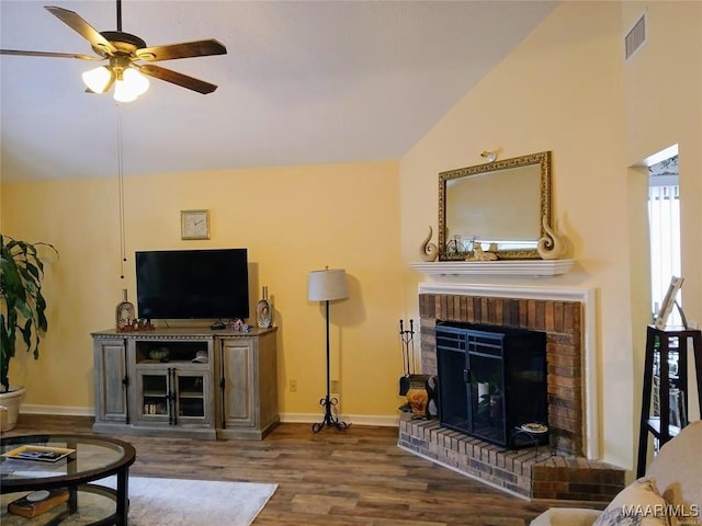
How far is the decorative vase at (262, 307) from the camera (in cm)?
458.6
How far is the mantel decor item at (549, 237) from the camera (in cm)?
319.1
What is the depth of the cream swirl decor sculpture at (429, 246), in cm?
400.0
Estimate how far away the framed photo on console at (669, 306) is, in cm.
223.0
